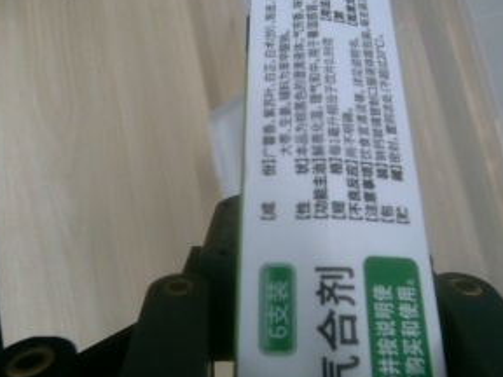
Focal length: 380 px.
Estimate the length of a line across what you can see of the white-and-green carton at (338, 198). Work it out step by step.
Real size: about 3.4 cm
Endpoints: (243, 198), (420, 198)
Size in the image = 420 - 243 = 177 px
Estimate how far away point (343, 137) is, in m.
0.076
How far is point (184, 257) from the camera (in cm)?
29.4
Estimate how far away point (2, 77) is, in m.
0.297
